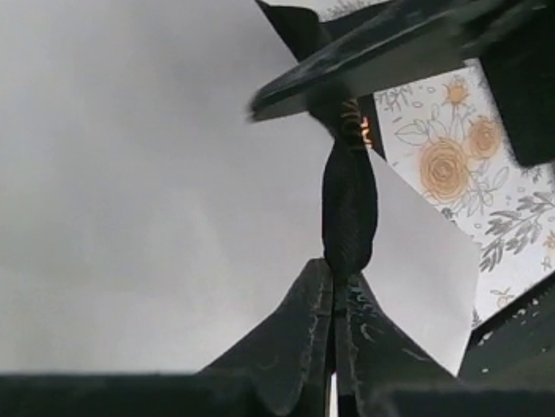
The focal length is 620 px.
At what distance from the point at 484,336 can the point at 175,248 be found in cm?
23.8

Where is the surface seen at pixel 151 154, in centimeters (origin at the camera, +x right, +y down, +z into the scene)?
(-5.6, -2.4, 28.4)

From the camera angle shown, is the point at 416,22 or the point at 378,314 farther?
the point at 416,22

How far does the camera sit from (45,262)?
0.879 feet

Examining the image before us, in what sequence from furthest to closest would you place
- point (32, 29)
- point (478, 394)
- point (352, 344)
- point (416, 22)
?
point (32, 29)
point (416, 22)
point (352, 344)
point (478, 394)

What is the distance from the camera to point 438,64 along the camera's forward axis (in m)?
0.17

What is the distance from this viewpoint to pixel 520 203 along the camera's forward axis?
42.9 cm

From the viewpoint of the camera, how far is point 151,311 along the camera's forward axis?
0.909 ft

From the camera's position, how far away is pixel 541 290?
1.425ft

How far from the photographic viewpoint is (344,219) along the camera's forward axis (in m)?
0.14

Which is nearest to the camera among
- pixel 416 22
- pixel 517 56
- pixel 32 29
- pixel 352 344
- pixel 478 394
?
pixel 478 394

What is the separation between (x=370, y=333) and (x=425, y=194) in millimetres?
314

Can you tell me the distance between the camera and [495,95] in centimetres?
18.4

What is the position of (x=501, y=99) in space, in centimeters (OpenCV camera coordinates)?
(6.8, -3.3, 18.2)

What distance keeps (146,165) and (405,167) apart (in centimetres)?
17.7

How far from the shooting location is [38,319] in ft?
0.87

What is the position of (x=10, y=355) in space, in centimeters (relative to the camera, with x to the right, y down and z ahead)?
(-10.8, 6.0, 26.4)

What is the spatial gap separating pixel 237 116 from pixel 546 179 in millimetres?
254

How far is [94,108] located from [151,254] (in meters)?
0.07

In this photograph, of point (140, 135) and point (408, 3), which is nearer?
point (408, 3)

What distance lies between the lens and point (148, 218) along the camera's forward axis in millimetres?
280

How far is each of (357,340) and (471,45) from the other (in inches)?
4.30

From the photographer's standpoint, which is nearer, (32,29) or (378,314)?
(378,314)
